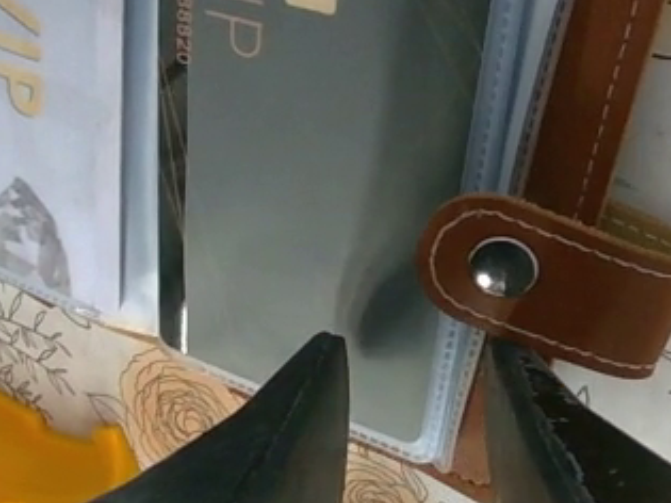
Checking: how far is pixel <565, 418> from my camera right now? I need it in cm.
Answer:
10.1 cm.
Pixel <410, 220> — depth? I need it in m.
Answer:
0.139 m.
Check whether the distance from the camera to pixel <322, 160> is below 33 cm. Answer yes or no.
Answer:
Yes.
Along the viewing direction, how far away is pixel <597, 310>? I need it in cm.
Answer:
12.8 cm.
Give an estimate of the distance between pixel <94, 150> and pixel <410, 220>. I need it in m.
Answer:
0.061 m.
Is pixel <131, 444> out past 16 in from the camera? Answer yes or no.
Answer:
No.
